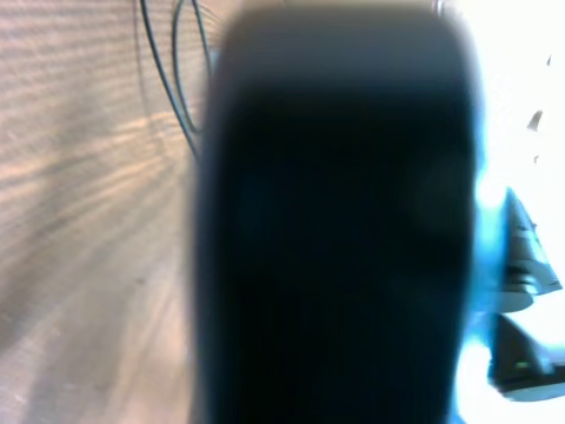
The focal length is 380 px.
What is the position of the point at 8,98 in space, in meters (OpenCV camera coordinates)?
(-0.134, -0.056, 0.188)

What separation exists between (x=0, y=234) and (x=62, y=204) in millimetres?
48

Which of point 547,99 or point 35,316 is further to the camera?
point 547,99

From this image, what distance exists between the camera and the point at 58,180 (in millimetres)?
221

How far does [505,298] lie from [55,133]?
0.282 meters

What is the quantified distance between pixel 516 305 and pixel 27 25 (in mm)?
319

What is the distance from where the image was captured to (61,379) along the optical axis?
0.218 m

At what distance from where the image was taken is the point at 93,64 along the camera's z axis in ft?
0.857

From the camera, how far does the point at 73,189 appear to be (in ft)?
0.773

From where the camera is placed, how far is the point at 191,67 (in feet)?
1.553

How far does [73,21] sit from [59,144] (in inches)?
3.24

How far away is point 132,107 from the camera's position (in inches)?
12.39

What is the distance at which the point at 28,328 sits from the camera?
0.195 meters

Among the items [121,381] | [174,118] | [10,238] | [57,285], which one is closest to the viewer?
[10,238]

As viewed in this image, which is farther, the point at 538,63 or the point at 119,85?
the point at 538,63

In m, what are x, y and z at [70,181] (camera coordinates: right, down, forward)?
(-0.128, -0.018, 0.232)

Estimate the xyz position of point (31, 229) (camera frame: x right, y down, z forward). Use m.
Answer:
(-0.131, 0.009, 0.199)

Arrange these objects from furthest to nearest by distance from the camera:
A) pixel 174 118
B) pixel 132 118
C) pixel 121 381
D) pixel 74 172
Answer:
pixel 174 118
pixel 132 118
pixel 121 381
pixel 74 172

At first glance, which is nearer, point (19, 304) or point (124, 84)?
point (19, 304)

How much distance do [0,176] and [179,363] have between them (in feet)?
0.926

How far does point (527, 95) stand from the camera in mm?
908

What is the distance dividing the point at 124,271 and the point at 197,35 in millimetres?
345

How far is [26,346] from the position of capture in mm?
193
